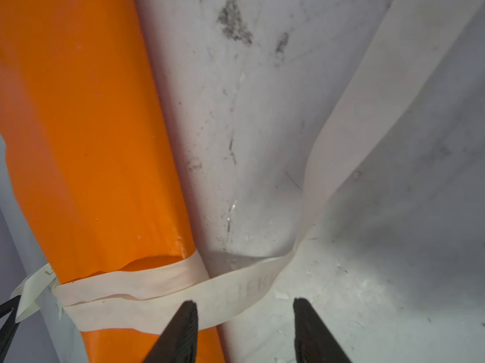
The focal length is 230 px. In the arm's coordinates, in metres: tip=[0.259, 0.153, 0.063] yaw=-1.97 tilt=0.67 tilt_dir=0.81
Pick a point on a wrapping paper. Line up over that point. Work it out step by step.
Wrapping paper: at (73, 107)
Going straight down, the gripper lands at: (288, 257)
Error right in the image: about -0.143 m
Error up in the image: about 0.081 m
Image right, in the arm's axes = (cos(yaw), sin(yaw)) = (cos(-1.97), sin(-1.97)) = (-0.389, -0.921)
Image up, in the arm's axes = (-sin(yaw), cos(yaw)) = (0.921, -0.389)
Move = error right * image right + error up * image up = -0.143 * (-0.389, -0.921) + 0.081 * (0.921, -0.389) = (0.130, 0.100) m
Goal = tip + move = (0.259, 0.153) + (0.130, 0.100) = (0.389, 0.253) m
Length of the move = sqrt(0.130^2 + 0.100^2) = 0.164 m
Already lined up (within 0.02 m)? 0.164 >= 0.02, so no
